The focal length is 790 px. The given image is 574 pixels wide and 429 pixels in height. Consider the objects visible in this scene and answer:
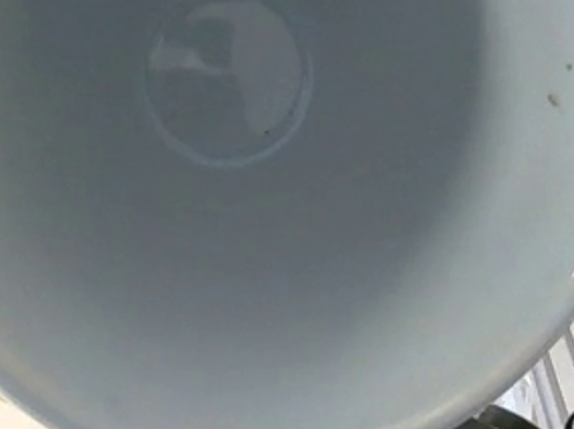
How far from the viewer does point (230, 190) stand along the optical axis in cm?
11.4

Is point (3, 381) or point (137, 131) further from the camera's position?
point (137, 131)

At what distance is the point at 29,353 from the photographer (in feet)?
0.30

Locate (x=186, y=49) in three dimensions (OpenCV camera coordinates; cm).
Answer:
(-1.4, -2.3, 11.3)

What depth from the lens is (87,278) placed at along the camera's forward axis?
103mm

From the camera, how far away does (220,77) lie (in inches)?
4.50

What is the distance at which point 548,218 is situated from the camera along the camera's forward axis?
9.7cm

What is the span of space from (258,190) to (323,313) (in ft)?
0.07

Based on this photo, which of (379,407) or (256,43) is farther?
(256,43)

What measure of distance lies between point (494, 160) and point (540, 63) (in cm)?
1.3

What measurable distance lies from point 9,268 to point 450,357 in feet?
0.18

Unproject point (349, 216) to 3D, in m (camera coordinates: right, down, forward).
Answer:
(0.009, 0.000, 0.111)

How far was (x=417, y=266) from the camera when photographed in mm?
105

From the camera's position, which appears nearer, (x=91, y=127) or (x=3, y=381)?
(x=3, y=381)

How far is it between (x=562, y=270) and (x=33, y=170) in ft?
0.22

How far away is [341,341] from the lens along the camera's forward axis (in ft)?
0.34

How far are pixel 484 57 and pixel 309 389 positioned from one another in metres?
0.05

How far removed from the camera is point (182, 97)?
114 mm

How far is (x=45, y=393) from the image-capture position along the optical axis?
0.09m

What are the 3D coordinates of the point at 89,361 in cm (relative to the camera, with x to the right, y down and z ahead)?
(-2.5, 1.8, 9.6)
